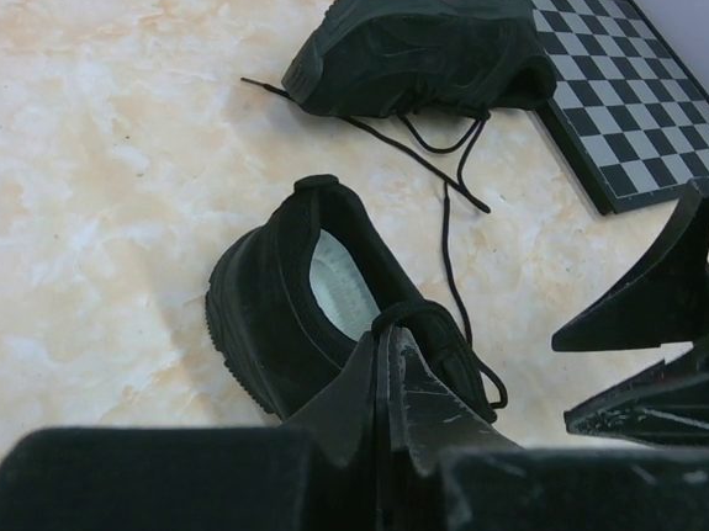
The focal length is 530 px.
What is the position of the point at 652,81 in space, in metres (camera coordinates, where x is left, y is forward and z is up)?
(-0.362, 0.623, 0.223)

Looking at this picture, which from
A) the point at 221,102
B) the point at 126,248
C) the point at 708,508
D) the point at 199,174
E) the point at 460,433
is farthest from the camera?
the point at 221,102

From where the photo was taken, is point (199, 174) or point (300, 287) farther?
point (199, 174)

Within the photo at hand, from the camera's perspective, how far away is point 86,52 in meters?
0.377

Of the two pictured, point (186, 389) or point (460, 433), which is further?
point (186, 389)

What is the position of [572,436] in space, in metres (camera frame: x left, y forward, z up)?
(-0.156, 0.368, -0.122)

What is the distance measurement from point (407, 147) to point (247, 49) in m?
0.150

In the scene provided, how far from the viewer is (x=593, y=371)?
1.315 ft

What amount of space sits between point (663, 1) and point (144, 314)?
0.768 metres

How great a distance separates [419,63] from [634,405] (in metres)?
0.256

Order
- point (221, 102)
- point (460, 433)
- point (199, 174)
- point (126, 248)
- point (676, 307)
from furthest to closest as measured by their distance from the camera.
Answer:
1. point (221, 102)
2. point (199, 174)
3. point (126, 248)
4. point (676, 307)
5. point (460, 433)

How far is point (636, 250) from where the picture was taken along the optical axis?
0.490m

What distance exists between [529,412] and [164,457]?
0.368m

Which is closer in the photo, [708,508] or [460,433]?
[708,508]

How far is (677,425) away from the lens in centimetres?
24.4

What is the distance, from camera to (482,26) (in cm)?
40.8

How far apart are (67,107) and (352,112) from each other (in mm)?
184

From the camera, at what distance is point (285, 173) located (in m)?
0.387

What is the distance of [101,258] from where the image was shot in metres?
0.312

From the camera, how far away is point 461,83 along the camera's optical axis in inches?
15.84

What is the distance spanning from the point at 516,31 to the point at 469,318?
0.243 metres

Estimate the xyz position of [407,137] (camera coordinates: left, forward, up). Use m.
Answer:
(-0.045, 0.448, 0.108)

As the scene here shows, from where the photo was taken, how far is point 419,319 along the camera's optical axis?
0.245 meters
